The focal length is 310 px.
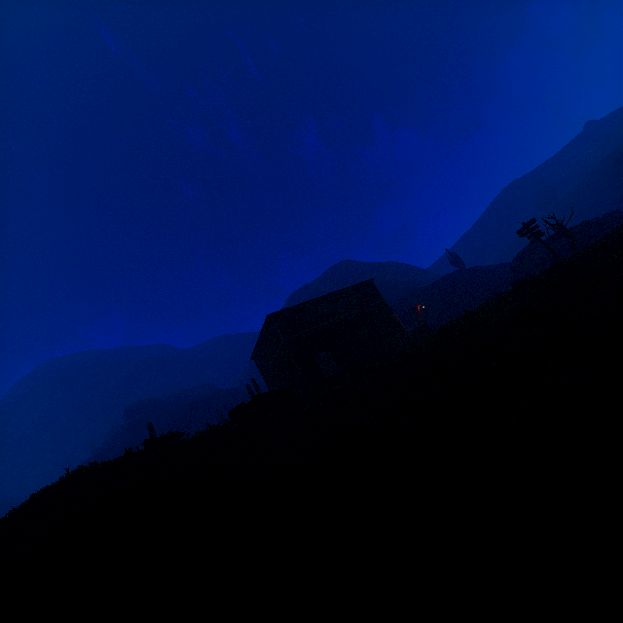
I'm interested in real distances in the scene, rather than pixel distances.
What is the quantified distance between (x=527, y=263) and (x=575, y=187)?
39451 mm

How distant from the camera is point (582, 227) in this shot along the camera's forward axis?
2955cm

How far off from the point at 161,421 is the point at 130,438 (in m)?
4.84

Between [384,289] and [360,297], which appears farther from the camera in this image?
[384,289]

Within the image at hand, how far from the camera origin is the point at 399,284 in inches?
2170

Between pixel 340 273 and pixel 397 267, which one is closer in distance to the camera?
pixel 397 267

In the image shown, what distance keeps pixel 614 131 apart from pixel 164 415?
105 m

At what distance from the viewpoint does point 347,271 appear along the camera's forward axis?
75.1 metres

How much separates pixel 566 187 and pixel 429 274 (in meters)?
41.5

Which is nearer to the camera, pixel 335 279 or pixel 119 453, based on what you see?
pixel 119 453

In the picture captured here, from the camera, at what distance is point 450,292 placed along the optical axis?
3975cm

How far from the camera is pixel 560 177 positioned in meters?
78.1

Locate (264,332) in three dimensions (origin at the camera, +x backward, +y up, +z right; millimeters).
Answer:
(-24234, -1628, -3673)

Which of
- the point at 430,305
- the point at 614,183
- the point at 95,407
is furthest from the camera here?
the point at 95,407

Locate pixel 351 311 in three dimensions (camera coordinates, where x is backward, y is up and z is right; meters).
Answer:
(-24.75, -0.04, 3.21)

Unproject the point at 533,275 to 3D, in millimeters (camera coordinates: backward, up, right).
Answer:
(-15648, 1785, 11174)

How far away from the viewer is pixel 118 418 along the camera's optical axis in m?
74.3

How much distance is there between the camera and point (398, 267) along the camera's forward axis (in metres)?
67.3

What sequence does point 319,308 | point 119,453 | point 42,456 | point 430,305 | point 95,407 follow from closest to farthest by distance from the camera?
point 319,308 → point 430,305 → point 119,453 → point 42,456 → point 95,407

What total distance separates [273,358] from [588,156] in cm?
8847

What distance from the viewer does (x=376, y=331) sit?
24.5m

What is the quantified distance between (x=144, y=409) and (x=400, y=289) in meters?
49.1

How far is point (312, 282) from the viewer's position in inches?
2995
